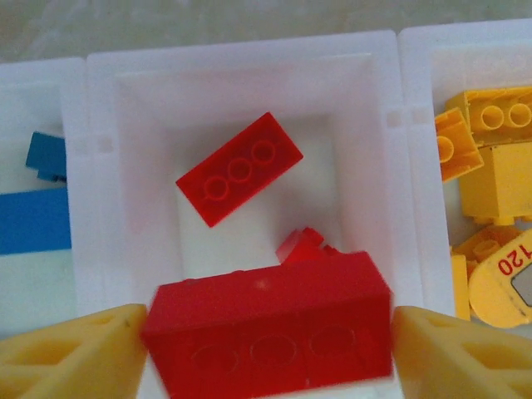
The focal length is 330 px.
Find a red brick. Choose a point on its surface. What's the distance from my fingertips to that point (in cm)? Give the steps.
Where the fingertips would meet: at (269, 301), depth ≈ 9.5 cm
Red brick: at (266, 329), depth ≈ 7.8 cm
Forward = object depth - fingertip depth = 7.8 - 9.5 = -1.7 cm
Right of the fingertips ≈ -0.1 cm
Down from the fingertips ≈ 0.2 cm
Straight-line distance = sqrt(forward^2 + right^2 + down^2) = sqrt((-1.7)^2 + (-0.1)^2 + 0.2^2) = 1.7 cm
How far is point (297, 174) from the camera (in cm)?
20.0
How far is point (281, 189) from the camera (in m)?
0.200
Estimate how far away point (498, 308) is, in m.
0.169
